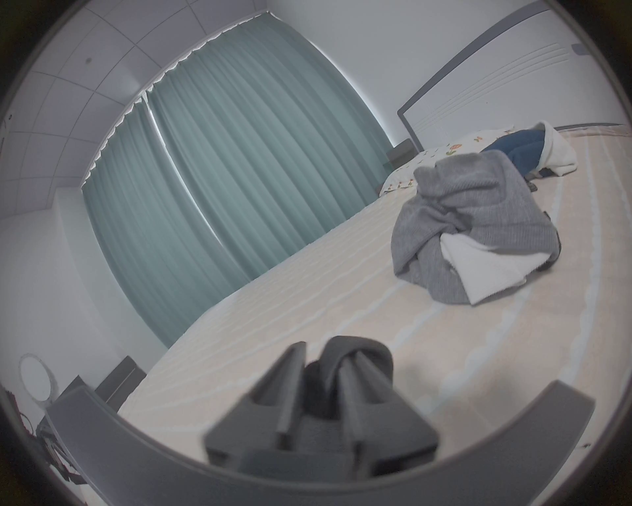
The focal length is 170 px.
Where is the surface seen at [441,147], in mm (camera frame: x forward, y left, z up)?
(720, -710, 595)

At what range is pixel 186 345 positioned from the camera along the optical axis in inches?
23.90

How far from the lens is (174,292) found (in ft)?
4.666

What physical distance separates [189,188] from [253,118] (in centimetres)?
80.9

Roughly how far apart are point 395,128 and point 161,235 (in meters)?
2.262

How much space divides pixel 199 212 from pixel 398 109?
1760mm

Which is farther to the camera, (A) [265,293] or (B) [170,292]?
(B) [170,292]

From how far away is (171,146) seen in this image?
1.111 meters

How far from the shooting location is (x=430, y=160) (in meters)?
0.576

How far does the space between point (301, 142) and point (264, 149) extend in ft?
0.984

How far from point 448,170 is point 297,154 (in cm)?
129.9

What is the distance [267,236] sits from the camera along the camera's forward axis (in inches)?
53.89

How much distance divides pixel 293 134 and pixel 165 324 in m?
2.405

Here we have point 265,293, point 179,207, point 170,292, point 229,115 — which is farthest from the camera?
point 170,292

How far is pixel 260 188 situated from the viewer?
1279mm

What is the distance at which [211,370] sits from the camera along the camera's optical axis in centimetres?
31.1

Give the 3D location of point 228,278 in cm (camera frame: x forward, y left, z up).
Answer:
(142.0, 77.3, -22.7)

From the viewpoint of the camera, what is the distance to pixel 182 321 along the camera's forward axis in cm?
150.3

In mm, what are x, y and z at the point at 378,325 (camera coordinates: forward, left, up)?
(198, -80, -90)

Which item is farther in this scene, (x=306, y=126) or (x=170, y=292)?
(x=170, y=292)

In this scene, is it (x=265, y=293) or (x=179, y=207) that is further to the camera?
(x=179, y=207)

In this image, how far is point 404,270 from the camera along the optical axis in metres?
0.239

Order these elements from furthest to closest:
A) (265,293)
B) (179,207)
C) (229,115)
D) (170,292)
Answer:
1. (170,292)
2. (179,207)
3. (229,115)
4. (265,293)
